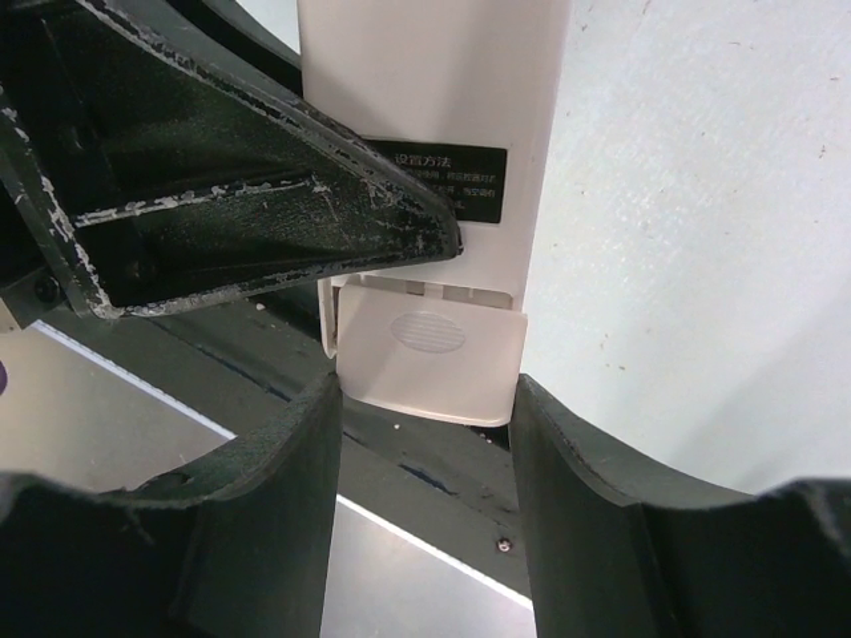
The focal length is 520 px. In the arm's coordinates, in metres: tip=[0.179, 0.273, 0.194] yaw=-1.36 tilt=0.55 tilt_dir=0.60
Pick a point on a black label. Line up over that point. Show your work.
Black label: pixel (468, 173)
Going straight down, the gripper lands at: (427, 380)
Gap right in the image ~ 0.013 m
Gap up in the image ~ 0.060 m
Image right, in the arm's axes = (cos(yaw), sin(yaw)) = (cos(-1.36), sin(-1.36)) = (0.209, -0.978)
Image up, in the arm's axes = (-sin(yaw), cos(yaw)) = (0.978, 0.209)
Move = gap right * image right + gap up * image up = 0.013 * (0.209, -0.978) + 0.060 * (0.978, 0.209) = (0.061, 0.000) m
Goal = tip + move = (0.179, 0.273) + (0.061, 0.000) = (0.240, 0.273) m
Distance to move = sqrt(0.061**2 + 0.000**2) = 0.061 m
Lined up to begin with (within 0.02 m)? 0.061 >= 0.02, so no
